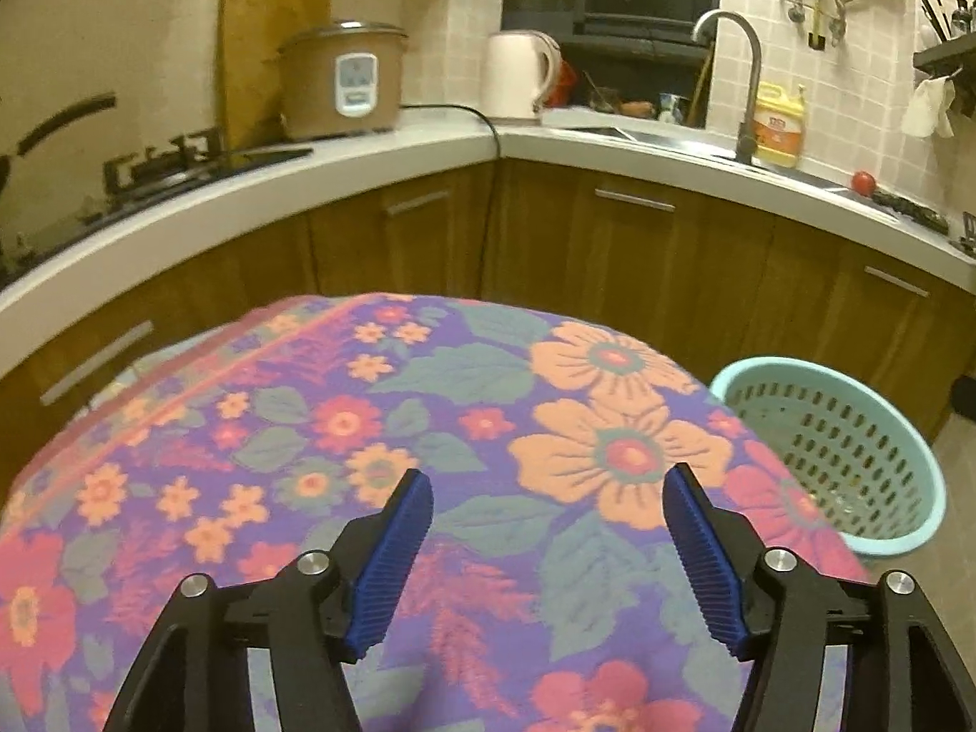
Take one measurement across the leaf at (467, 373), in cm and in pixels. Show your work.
Real size ≈ 10.0 cm
Edge pixels: (385, 378), (530, 371)
Apparent size = √((530 - 385)² + (378 - 371)²) = 145 px
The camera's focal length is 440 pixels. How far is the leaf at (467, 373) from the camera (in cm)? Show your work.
Depth = focal length · real size / apparent size = 440 · 10.0 / 145 = 30.3 cm
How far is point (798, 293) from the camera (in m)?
0.69
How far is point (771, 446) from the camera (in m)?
0.50
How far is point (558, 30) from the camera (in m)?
1.14
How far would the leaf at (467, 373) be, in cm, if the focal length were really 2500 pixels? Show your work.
Depth = focal length · real size / apparent size = 2500 · 10.0 / 145 = 172.4 cm
